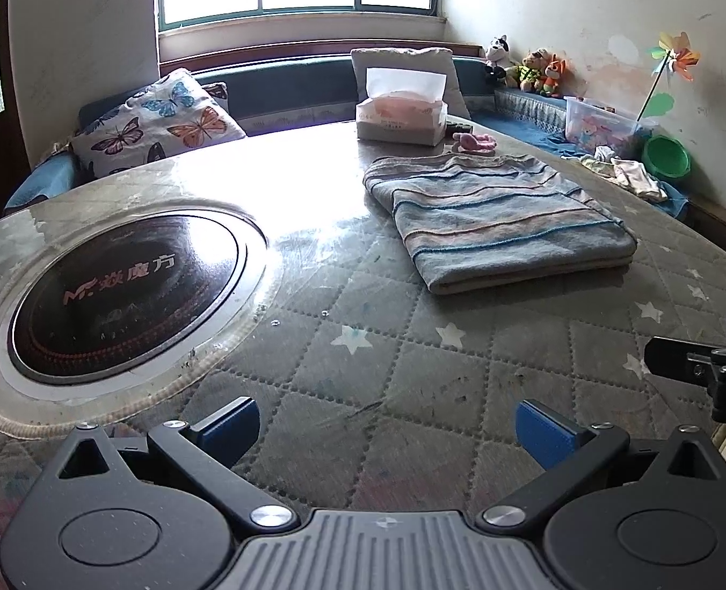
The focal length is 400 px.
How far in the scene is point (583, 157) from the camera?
1.391m

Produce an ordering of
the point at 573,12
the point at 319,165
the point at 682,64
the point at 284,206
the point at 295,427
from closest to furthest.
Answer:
the point at 295,427 → the point at 284,206 → the point at 319,165 → the point at 682,64 → the point at 573,12

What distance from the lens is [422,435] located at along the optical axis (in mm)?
183

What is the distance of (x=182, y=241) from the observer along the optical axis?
0.346 m

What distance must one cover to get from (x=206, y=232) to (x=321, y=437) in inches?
9.90

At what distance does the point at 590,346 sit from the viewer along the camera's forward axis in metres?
0.225

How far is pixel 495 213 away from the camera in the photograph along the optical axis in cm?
32.2

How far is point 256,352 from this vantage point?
22.6 centimetres

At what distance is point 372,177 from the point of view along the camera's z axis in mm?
391

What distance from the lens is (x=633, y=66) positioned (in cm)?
139.4

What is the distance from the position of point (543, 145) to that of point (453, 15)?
162.5 centimetres

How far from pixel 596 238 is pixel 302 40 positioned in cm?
257.7

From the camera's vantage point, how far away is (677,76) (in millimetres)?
1165

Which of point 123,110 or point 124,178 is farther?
point 123,110

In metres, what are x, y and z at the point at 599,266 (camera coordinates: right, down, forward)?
(0.194, -0.024, 0.288)

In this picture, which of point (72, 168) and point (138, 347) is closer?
point (138, 347)

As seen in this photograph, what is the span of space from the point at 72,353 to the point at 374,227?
266 mm

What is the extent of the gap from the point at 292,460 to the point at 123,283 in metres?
0.228

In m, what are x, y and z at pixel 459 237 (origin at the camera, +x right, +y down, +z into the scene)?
(0.073, -0.044, 0.298)

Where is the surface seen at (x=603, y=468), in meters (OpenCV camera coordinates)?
(0.052, 0.038, 0.069)

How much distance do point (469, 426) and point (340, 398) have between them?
0.220 ft

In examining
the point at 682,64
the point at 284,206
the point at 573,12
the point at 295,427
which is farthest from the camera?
the point at 573,12
